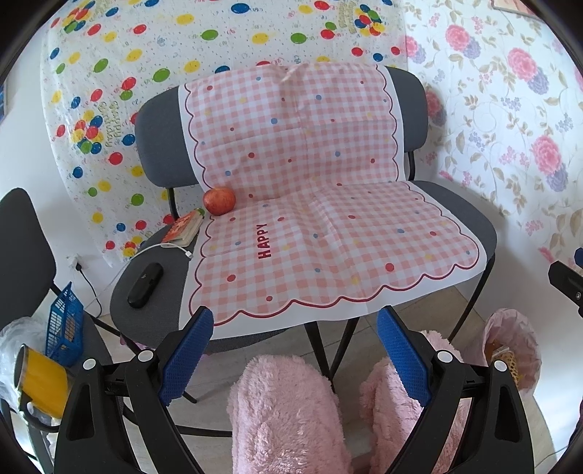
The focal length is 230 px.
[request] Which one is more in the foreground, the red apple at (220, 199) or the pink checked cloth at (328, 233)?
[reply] The pink checked cloth.
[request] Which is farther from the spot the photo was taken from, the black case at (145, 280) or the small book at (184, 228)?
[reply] The small book.
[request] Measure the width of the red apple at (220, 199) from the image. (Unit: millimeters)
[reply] 81 millimeters.
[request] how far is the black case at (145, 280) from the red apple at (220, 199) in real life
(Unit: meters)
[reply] 0.261 meters.
